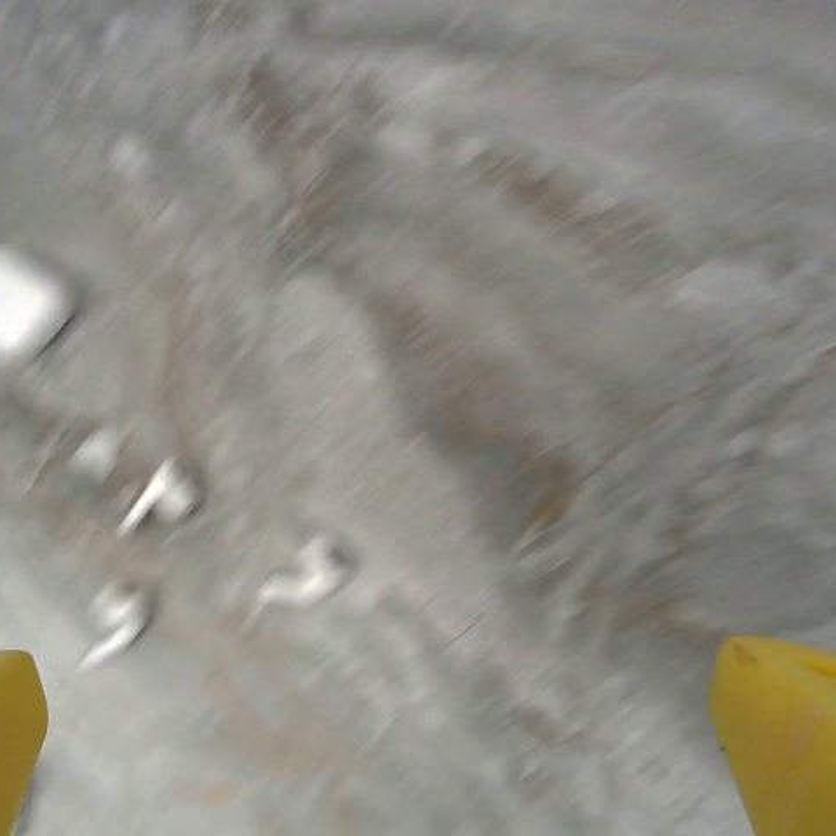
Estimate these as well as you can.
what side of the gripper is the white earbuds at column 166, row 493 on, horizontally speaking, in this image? left
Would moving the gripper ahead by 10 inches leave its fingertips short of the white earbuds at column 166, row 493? no
